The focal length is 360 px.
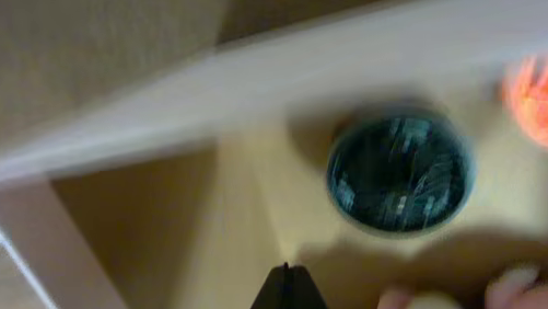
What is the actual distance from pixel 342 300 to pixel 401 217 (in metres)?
0.082

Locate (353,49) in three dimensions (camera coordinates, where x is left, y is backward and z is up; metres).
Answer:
(-0.030, -0.132, 0.039)

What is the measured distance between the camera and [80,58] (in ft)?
0.537

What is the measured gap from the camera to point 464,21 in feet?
0.386

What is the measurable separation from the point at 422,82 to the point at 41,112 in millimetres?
179

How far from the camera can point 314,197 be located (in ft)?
0.538

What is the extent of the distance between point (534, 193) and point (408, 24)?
0.086 meters

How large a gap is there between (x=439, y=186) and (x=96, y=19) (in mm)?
152

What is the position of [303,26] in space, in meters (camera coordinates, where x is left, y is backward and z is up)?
(-0.011, -0.133, 0.048)

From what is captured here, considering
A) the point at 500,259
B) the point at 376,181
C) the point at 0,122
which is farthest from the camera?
the point at 0,122

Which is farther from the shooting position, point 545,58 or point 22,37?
point 22,37

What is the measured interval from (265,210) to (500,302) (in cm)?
10.9

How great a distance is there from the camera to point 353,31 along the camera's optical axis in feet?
0.423

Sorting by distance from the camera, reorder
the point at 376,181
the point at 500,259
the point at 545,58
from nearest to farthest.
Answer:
the point at 545,58
the point at 376,181
the point at 500,259

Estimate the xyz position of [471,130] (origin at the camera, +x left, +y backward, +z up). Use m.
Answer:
(-0.077, -0.133, 0.009)

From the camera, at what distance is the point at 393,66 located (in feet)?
0.428

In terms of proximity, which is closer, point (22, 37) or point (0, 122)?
point (22, 37)

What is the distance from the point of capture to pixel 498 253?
0.152 metres

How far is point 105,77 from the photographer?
0.164 meters

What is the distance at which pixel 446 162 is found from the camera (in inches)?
4.59

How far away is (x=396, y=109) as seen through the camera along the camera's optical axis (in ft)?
0.447

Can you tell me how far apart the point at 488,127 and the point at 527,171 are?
0.025 meters

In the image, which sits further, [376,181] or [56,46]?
[56,46]
